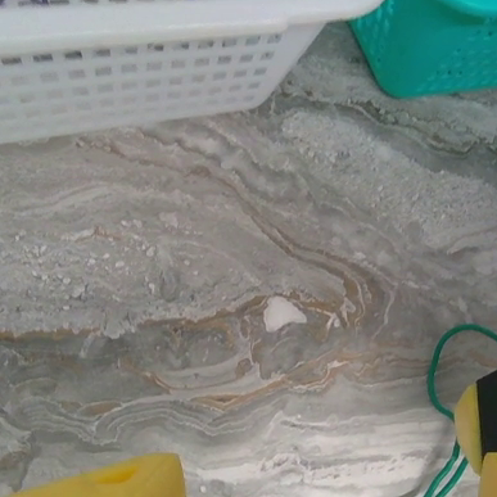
Prompt: What distance along the pointing axis separates the jaws from the teal basket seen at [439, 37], in cm? Return JSON.
Response: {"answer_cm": 22.1}

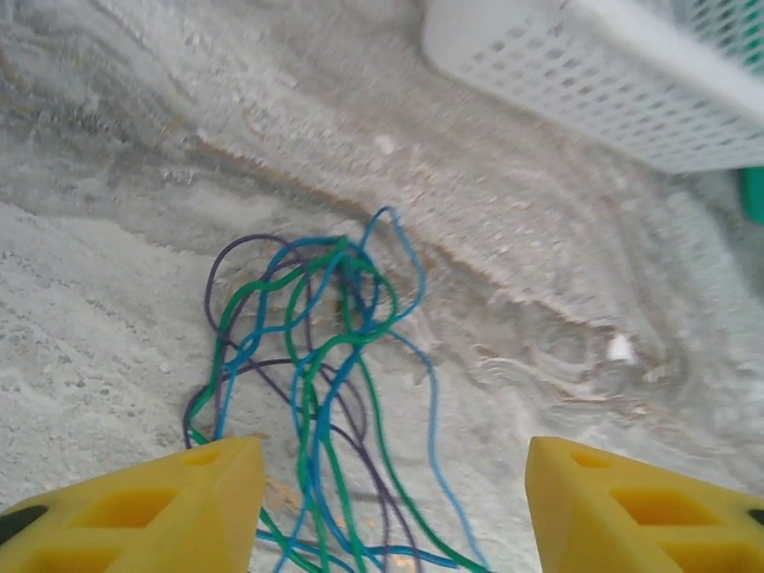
Prompt: What distance along the pointing axis separates the jaws from the white basket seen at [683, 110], in cm? Return JSON.
Response: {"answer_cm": 16.5}

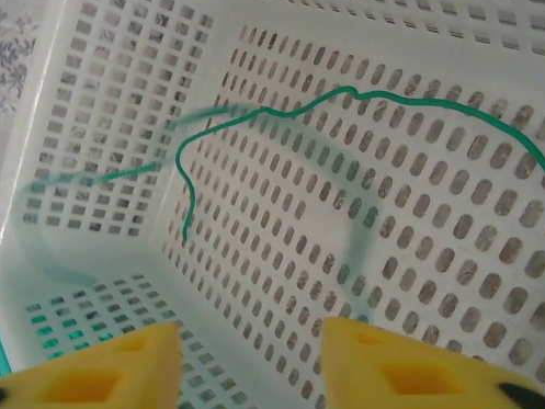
Prompt: What distance along the pointing axis separates the jaws from the white basket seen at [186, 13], in cm? Return JSON.
Response: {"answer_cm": 22.0}

